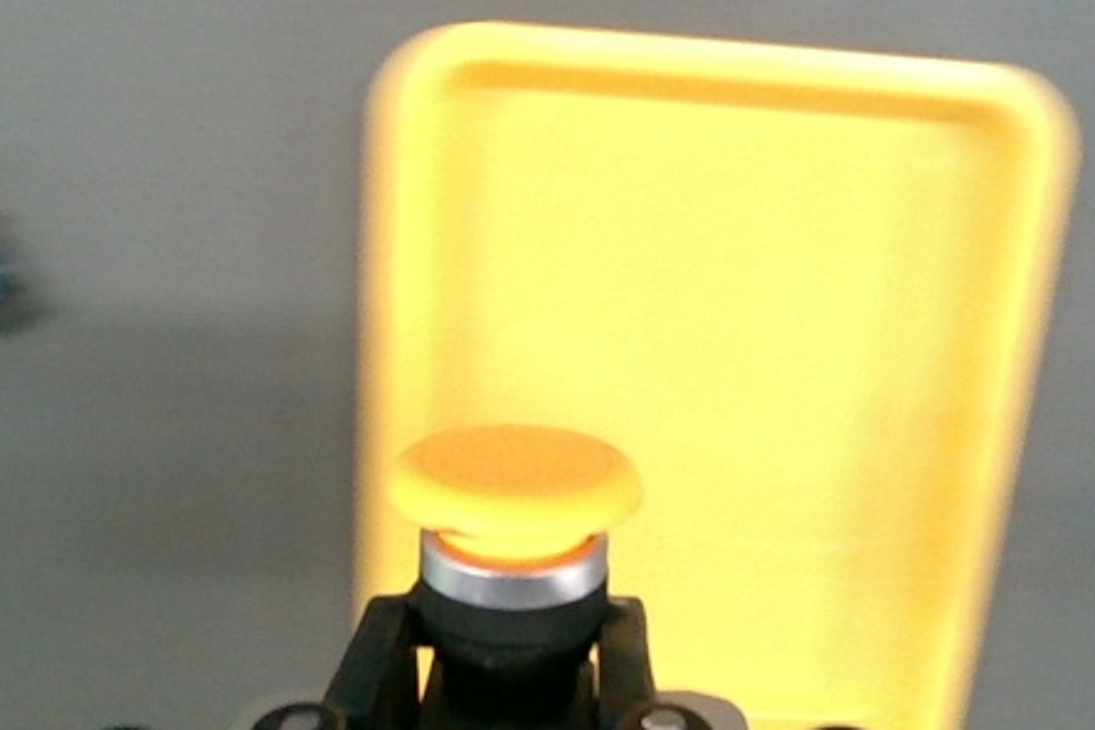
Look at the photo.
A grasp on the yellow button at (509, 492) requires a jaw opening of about 3.7 cm.
